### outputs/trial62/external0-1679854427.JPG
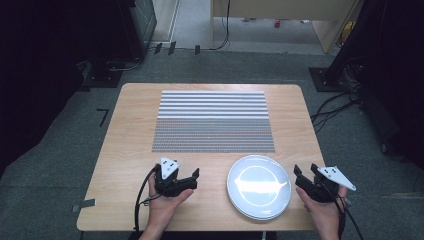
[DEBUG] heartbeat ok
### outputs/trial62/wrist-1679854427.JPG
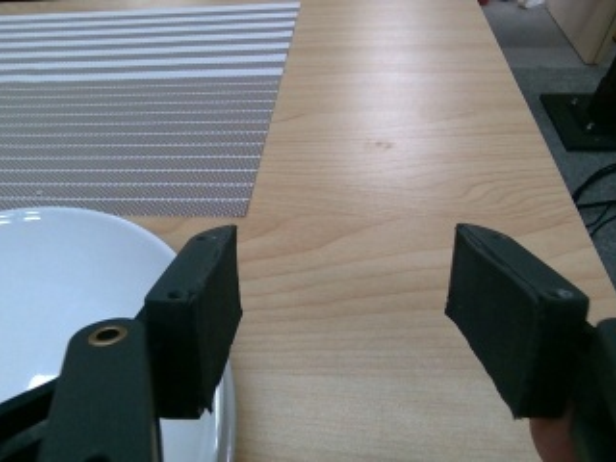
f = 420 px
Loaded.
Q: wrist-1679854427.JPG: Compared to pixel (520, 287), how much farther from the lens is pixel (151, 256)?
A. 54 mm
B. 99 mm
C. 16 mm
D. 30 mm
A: B
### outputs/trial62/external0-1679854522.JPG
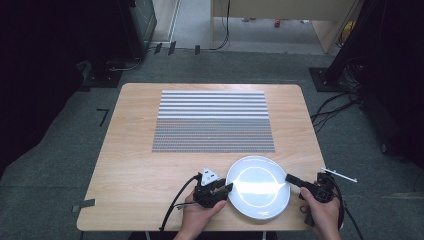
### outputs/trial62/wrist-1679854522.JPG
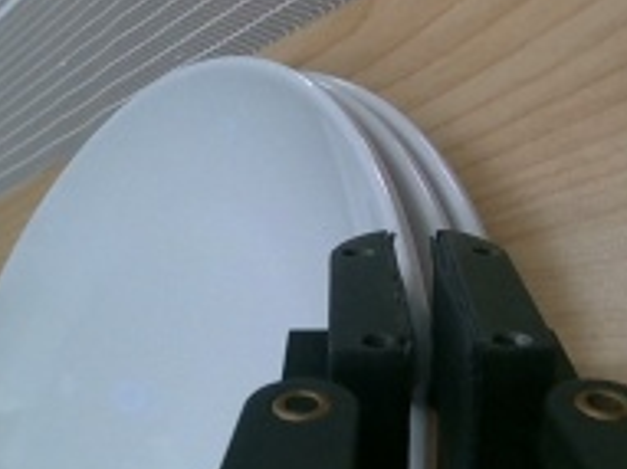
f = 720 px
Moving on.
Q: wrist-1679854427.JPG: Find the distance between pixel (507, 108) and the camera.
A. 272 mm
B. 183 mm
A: A
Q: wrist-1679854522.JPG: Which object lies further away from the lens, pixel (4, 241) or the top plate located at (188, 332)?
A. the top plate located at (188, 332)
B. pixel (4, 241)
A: B
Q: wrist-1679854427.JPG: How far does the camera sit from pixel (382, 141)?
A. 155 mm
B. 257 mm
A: B
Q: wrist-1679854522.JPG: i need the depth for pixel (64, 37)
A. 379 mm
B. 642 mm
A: A
